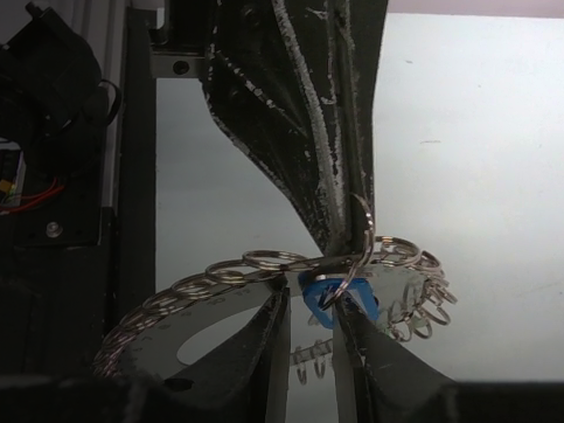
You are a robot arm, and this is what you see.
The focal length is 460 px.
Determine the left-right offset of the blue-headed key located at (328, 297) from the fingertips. Right: 0.005 meters.
